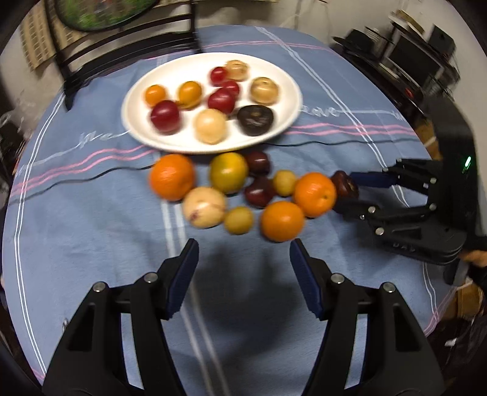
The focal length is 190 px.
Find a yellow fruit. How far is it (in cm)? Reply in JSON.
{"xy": [229, 169], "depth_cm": 17.1}
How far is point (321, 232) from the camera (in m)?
0.180
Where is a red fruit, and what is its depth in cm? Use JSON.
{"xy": [164, 114], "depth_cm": 18.7}
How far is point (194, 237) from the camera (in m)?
0.171
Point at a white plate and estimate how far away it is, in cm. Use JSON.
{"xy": [193, 68], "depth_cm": 27.8}
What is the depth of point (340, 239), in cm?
17.7
